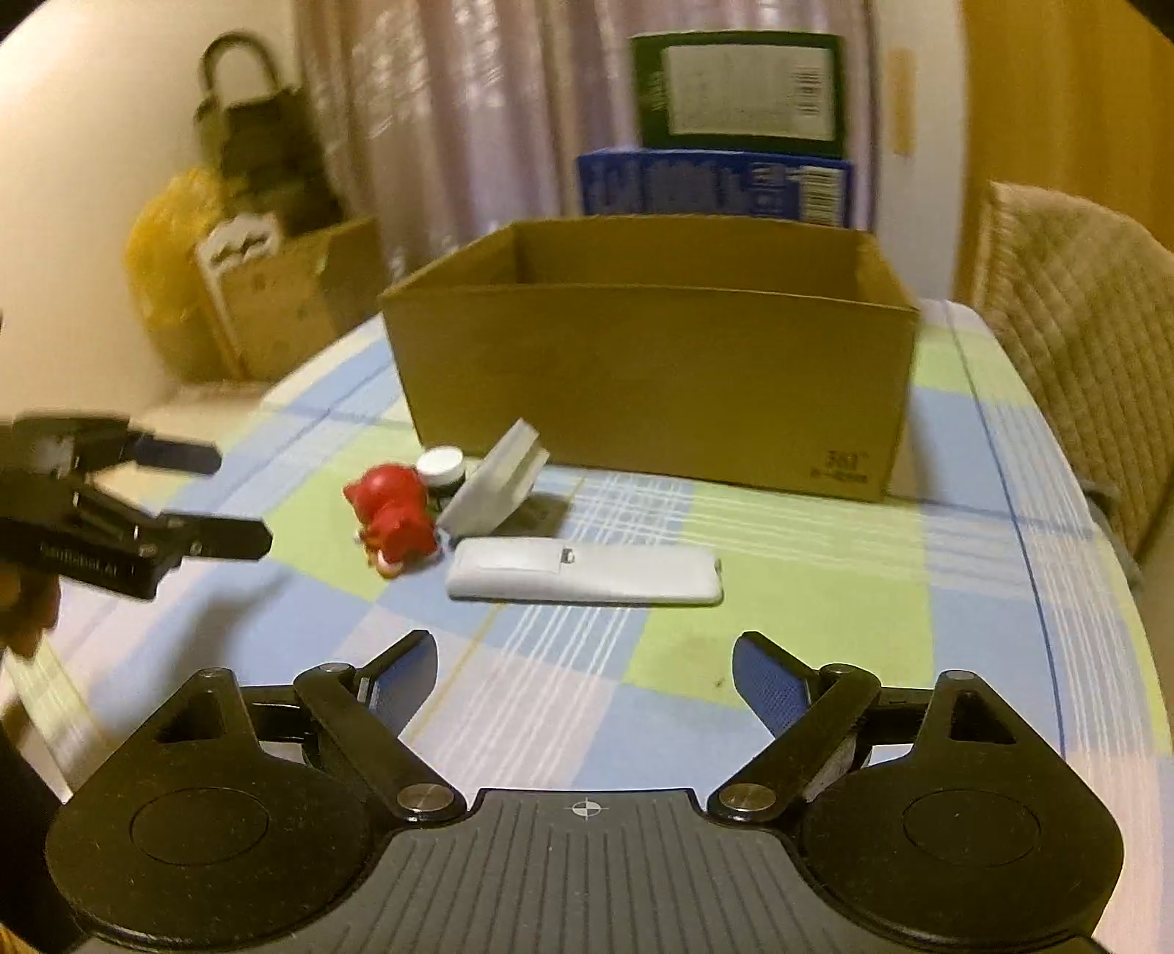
<question>The yellow bag or the cardboard box at 727,349: which one is farther away from the camera?
(a) the yellow bag
(b) the cardboard box</question>
<answer>a</answer>
<question>Please report the distance between the lens and the white remote.
(a) 18.8 cm
(b) 42.2 cm
(c) 28.1 cm
(d) 63.1 cm</question>
<answer>c</answer>
<question>The white remote: how long?
(a) 14.1 cm
(b) 28.6 cm</question>
<answer>a</answer>
